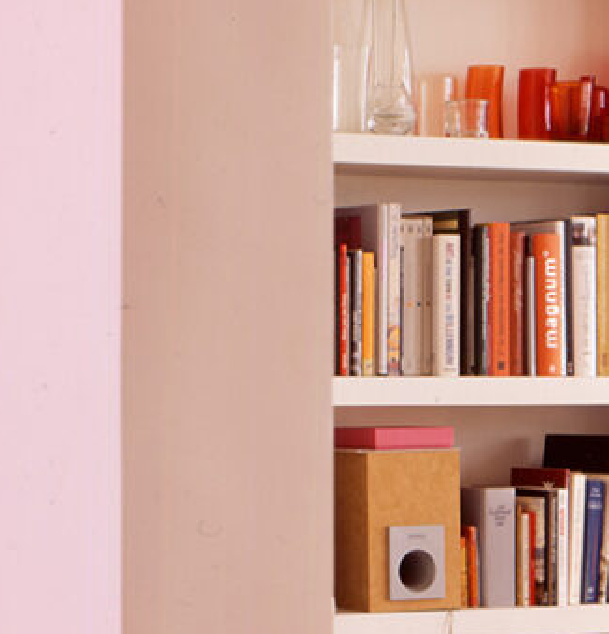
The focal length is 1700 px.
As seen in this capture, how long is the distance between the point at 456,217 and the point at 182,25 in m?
1.82

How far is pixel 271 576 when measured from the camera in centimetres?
185

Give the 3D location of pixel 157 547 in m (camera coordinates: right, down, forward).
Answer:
(-0.15, 0.24, 1.78)

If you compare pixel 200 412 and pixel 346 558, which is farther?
pixel 346 558

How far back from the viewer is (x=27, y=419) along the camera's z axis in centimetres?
202

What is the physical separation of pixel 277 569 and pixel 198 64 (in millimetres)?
553

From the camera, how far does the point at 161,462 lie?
70.4 inches

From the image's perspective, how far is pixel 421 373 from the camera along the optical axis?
355cm

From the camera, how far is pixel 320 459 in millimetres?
1884

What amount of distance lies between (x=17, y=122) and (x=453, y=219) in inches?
65.2

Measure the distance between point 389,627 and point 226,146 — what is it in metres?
1.77

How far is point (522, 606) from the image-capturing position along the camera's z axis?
3547 millimetres

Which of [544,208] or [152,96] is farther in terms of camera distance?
[544,208]

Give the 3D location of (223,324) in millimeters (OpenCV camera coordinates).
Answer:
(-88, 8, 1829)

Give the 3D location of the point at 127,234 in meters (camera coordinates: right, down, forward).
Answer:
(-0.18, -0.09, 1.77)

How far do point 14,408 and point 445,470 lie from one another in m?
1.58

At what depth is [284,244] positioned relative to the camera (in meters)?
1.87

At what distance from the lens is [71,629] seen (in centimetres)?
188

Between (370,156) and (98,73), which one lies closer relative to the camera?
(98,73)

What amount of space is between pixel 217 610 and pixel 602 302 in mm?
2025

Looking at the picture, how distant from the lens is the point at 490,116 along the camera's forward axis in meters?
3.65
